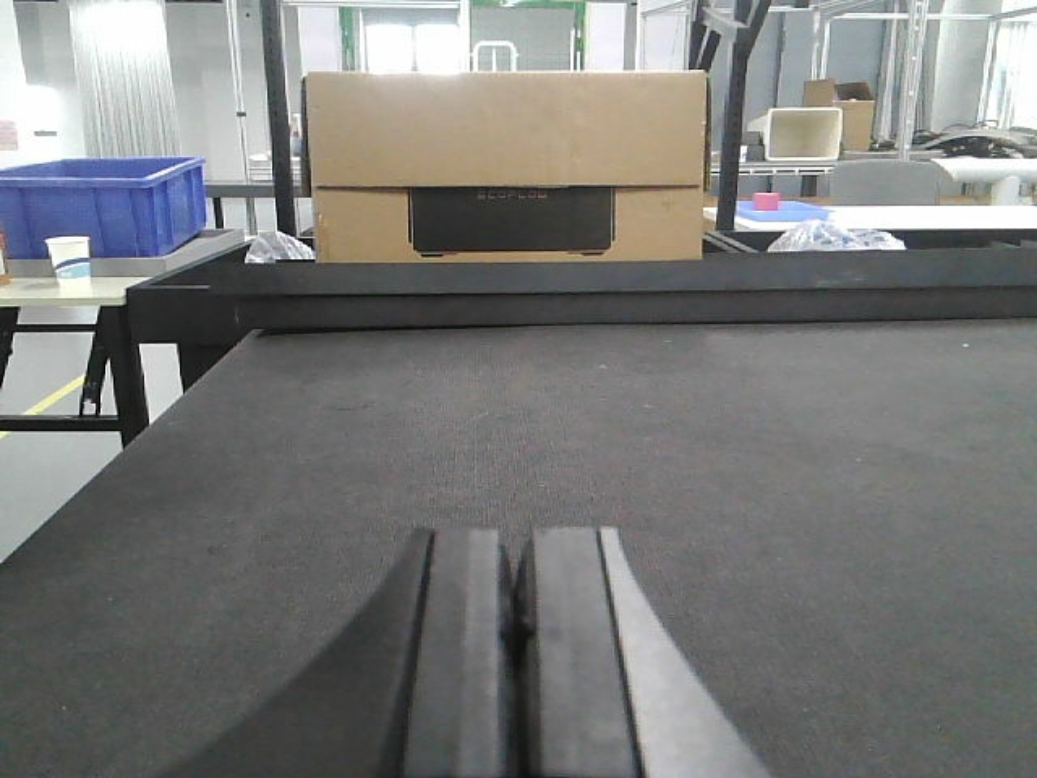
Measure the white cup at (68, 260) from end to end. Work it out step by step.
Actual size ≈ 6.8 cm
Opposite edges: (67, 236), (69, 280)
Size in pixels = √((69 - 67)² + (280 - 236)²) = 44 px
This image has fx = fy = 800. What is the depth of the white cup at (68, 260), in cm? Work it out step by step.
Distance from the camera = focal length · actual size / size in pixels = 800 · 6.8 / 44 = 123.6 cm
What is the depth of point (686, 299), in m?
0.948
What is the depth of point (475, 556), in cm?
10.0
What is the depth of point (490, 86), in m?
0.951
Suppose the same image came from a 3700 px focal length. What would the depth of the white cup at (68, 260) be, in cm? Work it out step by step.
Distance from the camera = focal length · actual size / size in pixels = 3700 · 6.8 / 44 = 571.8 cm
